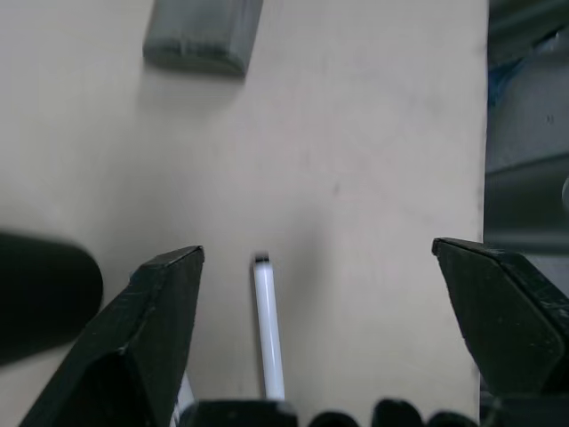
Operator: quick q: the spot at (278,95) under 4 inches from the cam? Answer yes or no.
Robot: no
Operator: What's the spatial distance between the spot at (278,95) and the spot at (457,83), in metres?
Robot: 0.093 metres
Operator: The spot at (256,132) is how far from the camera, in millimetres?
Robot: 183 millimetres
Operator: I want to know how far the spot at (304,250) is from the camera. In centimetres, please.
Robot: 17.3 centimetres
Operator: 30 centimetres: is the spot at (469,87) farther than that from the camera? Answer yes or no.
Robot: no
